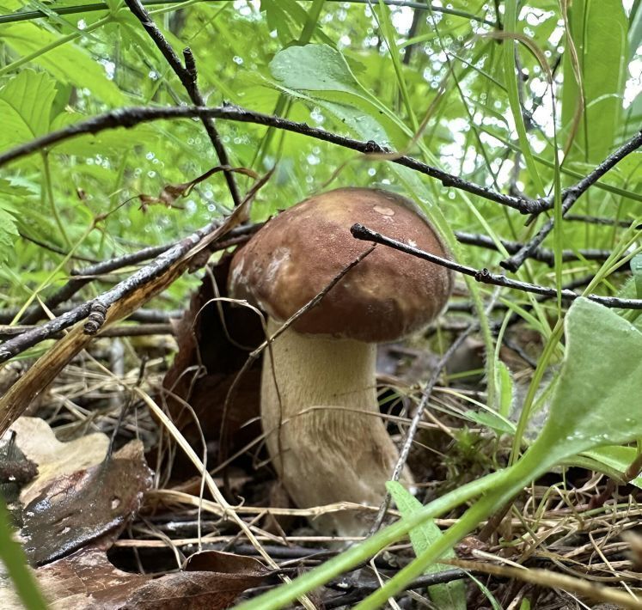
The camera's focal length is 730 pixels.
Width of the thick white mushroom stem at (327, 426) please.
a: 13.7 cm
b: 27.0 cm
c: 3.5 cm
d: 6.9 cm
c
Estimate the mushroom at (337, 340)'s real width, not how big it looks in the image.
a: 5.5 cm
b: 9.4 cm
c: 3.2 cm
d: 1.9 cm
a
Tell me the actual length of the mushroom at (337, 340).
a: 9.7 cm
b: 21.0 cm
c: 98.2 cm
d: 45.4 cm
a
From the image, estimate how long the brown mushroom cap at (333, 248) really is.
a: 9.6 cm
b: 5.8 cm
b
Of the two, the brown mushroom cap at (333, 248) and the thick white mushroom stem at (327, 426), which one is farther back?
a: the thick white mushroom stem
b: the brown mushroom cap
a
